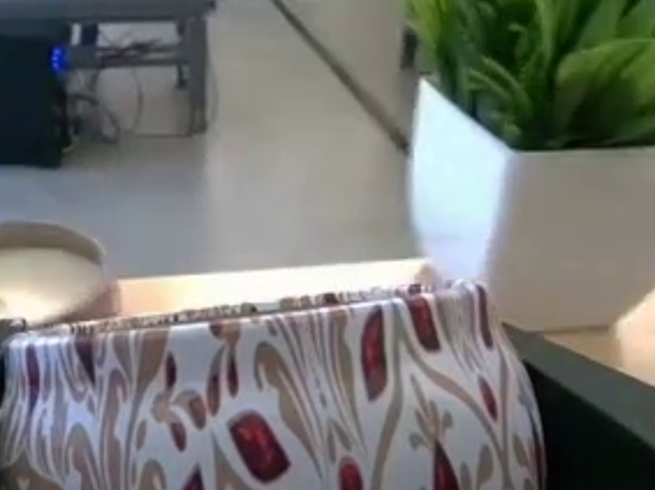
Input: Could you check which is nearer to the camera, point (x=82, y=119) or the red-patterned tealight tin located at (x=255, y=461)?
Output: The nearer to the camera, of point (x=82, y=119) and the red-patterned tealight tin located at (x=255, y=461), is the red-patterned tealight tin located at (x=255, y=461).
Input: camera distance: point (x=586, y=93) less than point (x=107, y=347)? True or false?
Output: false
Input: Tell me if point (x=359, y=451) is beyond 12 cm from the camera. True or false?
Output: false
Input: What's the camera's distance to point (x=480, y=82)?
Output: Relative to the camera, point (x=480, y=82) sits at a depth of 22.0 cm.
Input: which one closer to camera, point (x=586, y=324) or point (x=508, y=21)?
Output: Of point (x=508, y=21) and point (x=586, y=324), the one nearer the lens is point (x=508, y=21).
